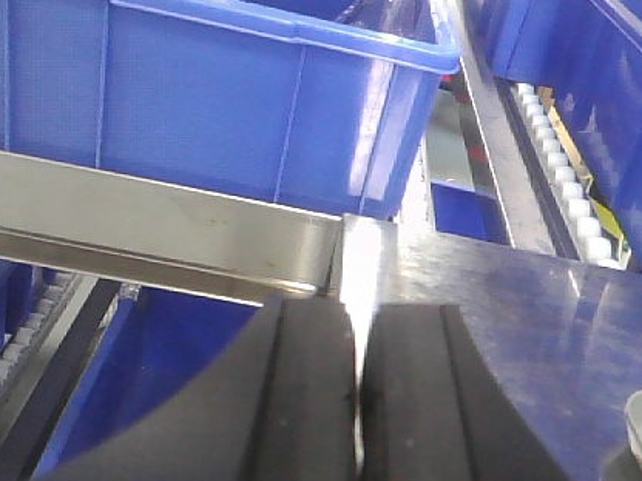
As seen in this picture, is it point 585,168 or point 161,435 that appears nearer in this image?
point 161,435

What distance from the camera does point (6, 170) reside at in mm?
571

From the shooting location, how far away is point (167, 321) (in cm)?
113.2

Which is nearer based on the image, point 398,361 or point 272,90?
point 398,361

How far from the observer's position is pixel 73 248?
61.3cm

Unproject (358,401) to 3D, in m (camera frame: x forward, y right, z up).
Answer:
(0.099, 0.005, -0.020)

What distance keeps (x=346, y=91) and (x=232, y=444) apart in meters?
0.474

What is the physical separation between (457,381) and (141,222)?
0.518m

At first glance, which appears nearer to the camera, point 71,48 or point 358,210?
point 71,48

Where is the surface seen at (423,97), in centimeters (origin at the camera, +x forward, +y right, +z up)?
(54.2, 7.4, 10.2)

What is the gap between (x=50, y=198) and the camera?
23.02 inches

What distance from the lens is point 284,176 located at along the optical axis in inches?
22.65

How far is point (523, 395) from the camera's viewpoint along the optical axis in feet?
1.337

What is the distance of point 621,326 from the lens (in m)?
0.500

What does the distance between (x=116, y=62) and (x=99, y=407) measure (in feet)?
1.869

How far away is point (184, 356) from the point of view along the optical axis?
114.5cm

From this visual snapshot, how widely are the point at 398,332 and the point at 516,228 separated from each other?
1.748 feet

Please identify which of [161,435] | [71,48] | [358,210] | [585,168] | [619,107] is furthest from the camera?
[585,168]

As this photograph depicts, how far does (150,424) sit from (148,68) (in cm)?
48.4

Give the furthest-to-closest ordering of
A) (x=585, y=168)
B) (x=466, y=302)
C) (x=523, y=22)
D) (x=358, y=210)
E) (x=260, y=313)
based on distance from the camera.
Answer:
1. (x=523, y=22)
2. (x=585, y=168)
3. (x=358, y=210)
4. (x=466, y=302)
5. (x=260, y=313)

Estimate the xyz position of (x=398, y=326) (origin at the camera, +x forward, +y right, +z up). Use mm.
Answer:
(109, 11, -12)

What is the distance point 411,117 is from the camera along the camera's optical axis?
551mm

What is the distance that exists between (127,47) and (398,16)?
298 millimetres
